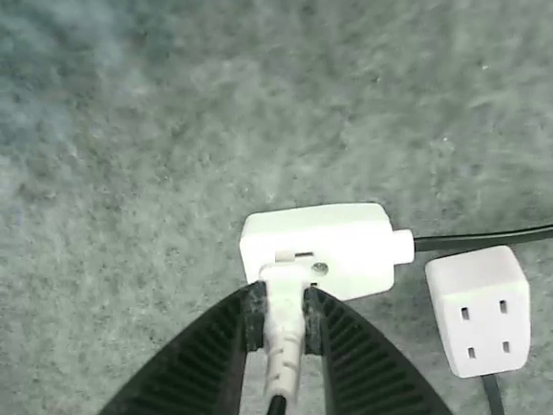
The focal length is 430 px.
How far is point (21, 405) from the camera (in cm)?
19.7
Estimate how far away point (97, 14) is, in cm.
12.6
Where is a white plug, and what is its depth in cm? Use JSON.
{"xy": [480, 292], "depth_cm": 14.3}
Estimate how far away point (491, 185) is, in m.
0.151
